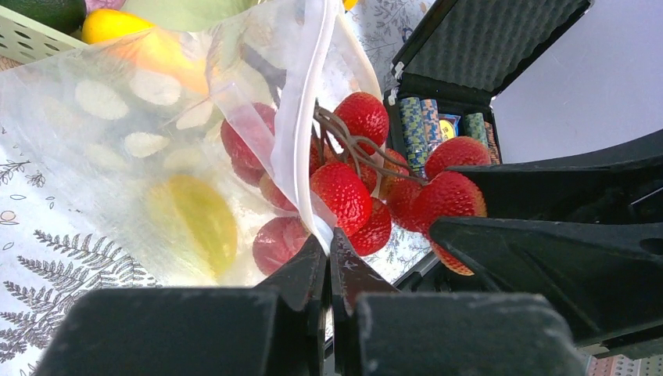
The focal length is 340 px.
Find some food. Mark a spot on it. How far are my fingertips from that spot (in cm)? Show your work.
Where the fingertips would meet: at (328, 234), depth ≈ 14.9 cm
Food: at (337, 186), depth ≈ 15.9 cm
Forward = object depth - fingertip depth = 15.9 - 14.9 = 1.0 cm
Right of the fingertips ≈ 0.4 cm
Down from the fingertips ≈ -2.1 cm
Distance = √(forward² + right² + down²) = √(1.0² + 0.4² + (-2.1)²) = 2.4 cm
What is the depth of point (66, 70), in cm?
24.7
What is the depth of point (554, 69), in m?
0.615
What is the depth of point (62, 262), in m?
0.253
